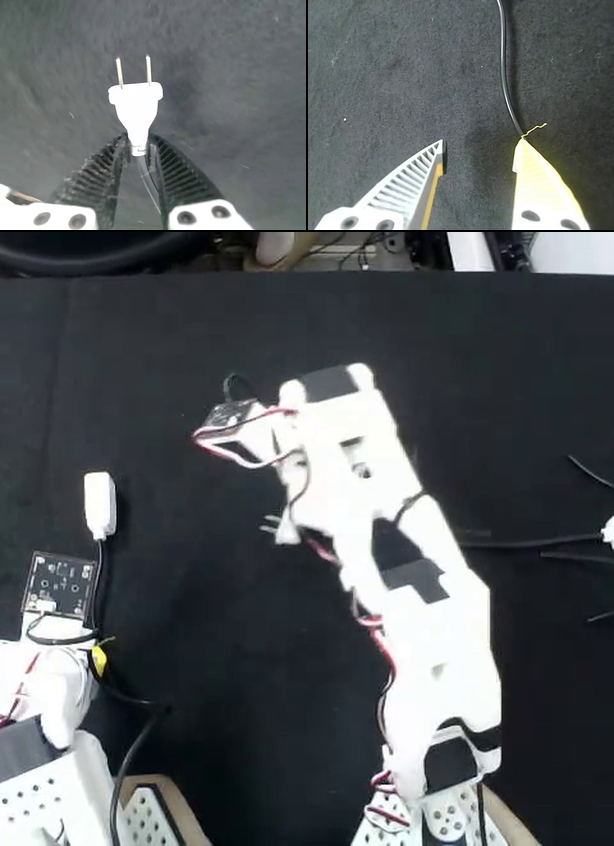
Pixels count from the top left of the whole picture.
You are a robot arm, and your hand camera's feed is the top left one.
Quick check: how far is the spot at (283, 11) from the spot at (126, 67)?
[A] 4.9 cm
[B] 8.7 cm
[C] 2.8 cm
[B]
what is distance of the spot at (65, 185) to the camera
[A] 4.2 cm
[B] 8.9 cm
[B]
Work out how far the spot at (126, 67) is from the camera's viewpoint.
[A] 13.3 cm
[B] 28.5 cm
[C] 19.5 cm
[A]
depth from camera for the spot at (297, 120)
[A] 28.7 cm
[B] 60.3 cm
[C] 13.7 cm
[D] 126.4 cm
[C]
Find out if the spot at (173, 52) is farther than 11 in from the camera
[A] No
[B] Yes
[A]
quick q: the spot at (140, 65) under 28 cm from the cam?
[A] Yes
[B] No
[A]
